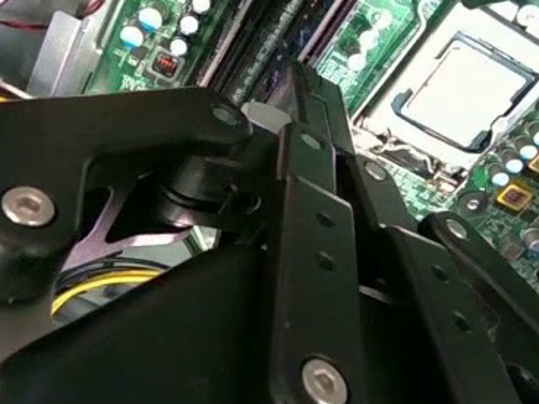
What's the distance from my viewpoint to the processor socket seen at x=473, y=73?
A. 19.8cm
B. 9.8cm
A
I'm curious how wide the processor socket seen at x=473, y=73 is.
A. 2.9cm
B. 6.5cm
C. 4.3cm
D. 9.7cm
B
